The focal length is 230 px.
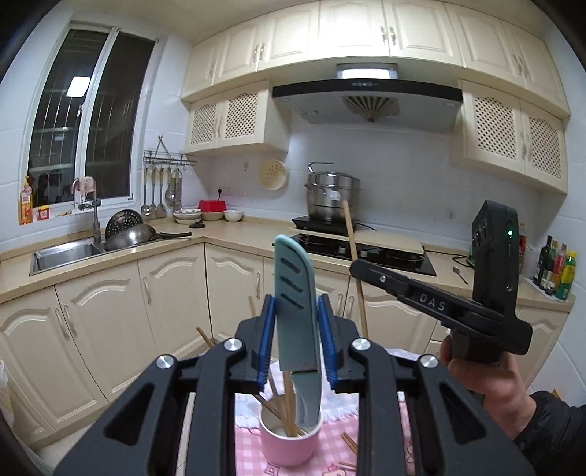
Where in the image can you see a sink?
[62, 253]

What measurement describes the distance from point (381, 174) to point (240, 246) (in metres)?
0.926

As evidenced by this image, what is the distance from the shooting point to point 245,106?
121.2 cm

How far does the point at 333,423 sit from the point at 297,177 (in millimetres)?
1432

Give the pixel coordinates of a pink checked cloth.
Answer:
[253, 454]

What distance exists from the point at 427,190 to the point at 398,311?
782mm

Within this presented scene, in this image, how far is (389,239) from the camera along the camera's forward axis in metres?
1.060

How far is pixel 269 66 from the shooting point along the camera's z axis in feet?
3.182

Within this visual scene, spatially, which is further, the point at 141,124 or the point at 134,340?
the point at 141,124

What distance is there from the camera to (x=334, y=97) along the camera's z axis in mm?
899

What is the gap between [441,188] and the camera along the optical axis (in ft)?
3.649

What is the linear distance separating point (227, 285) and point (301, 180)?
841 mm

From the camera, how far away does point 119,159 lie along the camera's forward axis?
1110mm

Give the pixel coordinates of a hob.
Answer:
[370, 251]

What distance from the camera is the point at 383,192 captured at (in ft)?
4.211

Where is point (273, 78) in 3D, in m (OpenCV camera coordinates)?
(-0.131, -1.006, 1.088)

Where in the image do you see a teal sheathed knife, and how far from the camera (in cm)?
(295,293), 11.1 cm

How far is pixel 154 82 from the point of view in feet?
3.478

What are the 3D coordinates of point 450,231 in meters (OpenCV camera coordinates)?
(0.938, -0.082, 1.134)

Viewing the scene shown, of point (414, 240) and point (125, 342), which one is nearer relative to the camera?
point (125, 342)

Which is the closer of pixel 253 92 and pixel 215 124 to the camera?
pixel 253 92

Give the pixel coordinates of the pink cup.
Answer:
[289,445]
